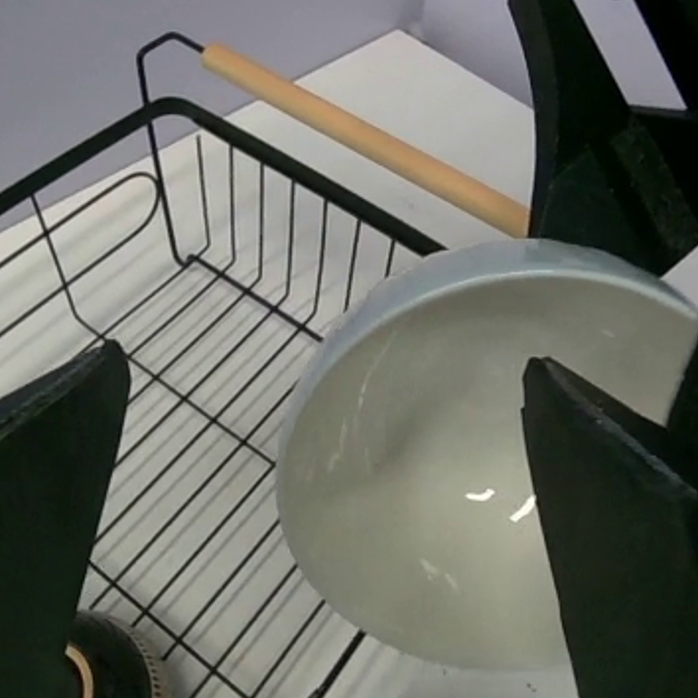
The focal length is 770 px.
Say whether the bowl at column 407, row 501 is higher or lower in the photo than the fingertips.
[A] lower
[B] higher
A

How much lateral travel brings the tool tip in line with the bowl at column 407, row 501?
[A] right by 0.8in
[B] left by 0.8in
A

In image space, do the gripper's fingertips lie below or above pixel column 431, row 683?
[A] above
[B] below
A

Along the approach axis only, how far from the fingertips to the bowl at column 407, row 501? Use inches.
0.3in

